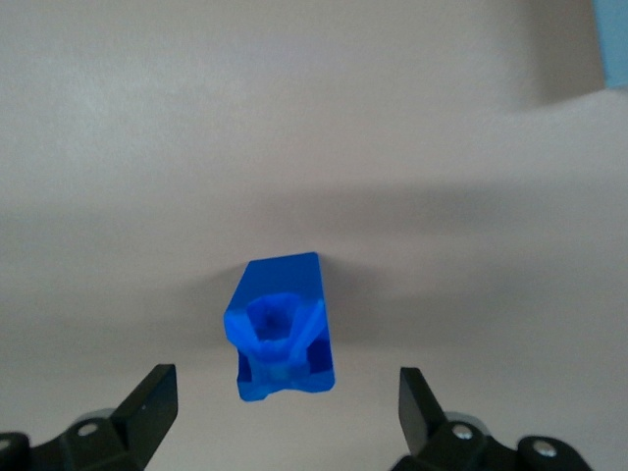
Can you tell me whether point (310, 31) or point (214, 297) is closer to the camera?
Between point (214, 297) and point (310, 31), the nearer to the camera turns out to be point (310, 31).
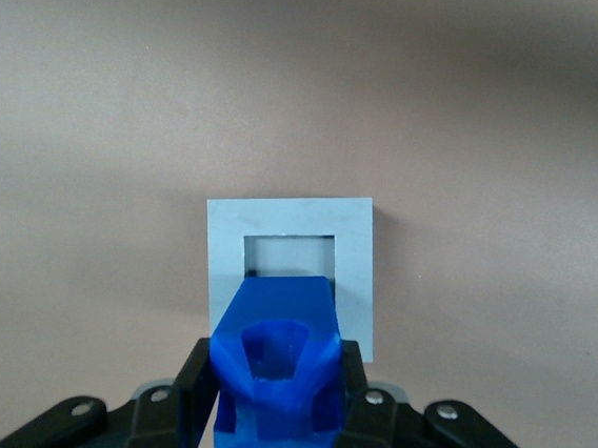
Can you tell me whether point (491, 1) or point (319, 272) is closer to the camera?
Between point (319, 272) and point (491, 1), the nearer to the camera turns out to be point (319, 272).
